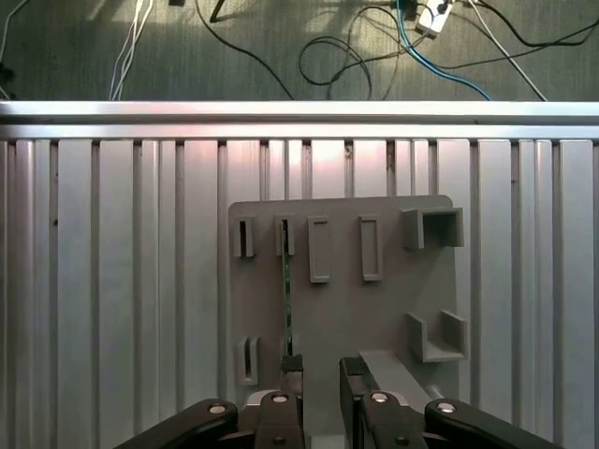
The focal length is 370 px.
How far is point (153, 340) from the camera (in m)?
0.345
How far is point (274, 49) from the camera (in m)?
1.194
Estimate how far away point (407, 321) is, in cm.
33.6
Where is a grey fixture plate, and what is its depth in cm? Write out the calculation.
Location: (352, 303)
Endpoints: (231, 320), (455, 312)
Size in pixels = √((455 − 231)² + (320 − 312)²) = 224 px
True size ≈ 20.6 cm
Depth = focal length × true size / size in pixels = 370 × 20.6 / 224 = 34.0 cm
